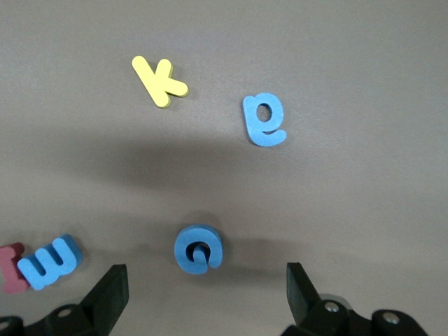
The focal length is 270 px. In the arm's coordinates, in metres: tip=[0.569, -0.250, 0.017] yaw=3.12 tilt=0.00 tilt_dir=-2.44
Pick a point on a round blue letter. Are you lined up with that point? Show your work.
Round blue letter: pixel (199, 249)
Going straight down, the gripper lands at: (208, 258)
Error right in the image ≈ -0.006 m
Error up in the image ≈ 0.005 m
Image right, in the arm's axes = (cos(yaw), sin(yaw)) = (cos(3.12), sin(3.12)) = (-1.000, 0.022)
Image up, in the arm's axes = (-sin(yaw), cos(yaw)) = (-0.022, -1.000)
Move = error right × image right + error up × image up = -0.006 × (-1.000, 0.022) + 0.005 × (-0.022, -1.000) = (0.006, -0.005) m
Goal = tip + move = (0.569, -0.250) + (0.006, -0.005) = (0.575, -0.255) m
Length of the move = √(0.006² + (-0.005)²) = 0.008 m
Lined up (within 0.02 m)? 0.008 < 0.02, so yes
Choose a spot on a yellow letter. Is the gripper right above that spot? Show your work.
Yellow letter: pixel (159, 81)
Going straight down, the gripper lands at: (208, 258)
Error right in the image ≈ -0.027 m
Error up in the image ≈ 0.112 m
Image right, in the arm's axes = (cos(yaw), sin(yaw)) = (cos(3.12), sin(3.12)) = (-1.000, 0.022)
Image up, in the arm's axes = (-sin(yaw), cos(yaw)) = (-0.022, -1.000)
Move = error right × image right + error up × image up = -0.027 × (-1.000, 0.022) + 0.112 × (-0.022, -1.000) = (0.025, -0.113) m
Goal = tip + move = (0.569, -0.250) + (0.025, -0.113) = (0.594, -0.363) m
Length of the move = √(0.025² + (-0.113)²) = 0.116 m
Lined up (within 0.02 m)? 0.116 ≥ 0.02, so no
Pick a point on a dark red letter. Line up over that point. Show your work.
Dark red letter: pixel (10, 268)
Going straight down, the gripper lands at: (208, 258)
Error right in the image ≈ -0.131 m
Error up in the image ≈ -0.006 m
Image right, in the arm's axes = (cos(yaw), sin(yaw)) = (cos(3.12), sin(3.12)) = (-1.000, 0.022)
Image up, in the arm's axes = (-sin(yaw), cos(yaw)) = (-0.022, -1.000)
Move = error right × image right + error up × image up = -0.131 × (-1.000, 0.022) + (-0.006) × (-0.022, -1.000) = (0.131, 0.003) m
Goal = tip + move = (0.569, -0.250) + (0.131, 0.003) = (0.700, -0.247) m
Length of the move = √(0.131² + 0.003²) = 0.131 m
Already lined up (within 0.02 m)? 0.131 ≥ 0.02, so no
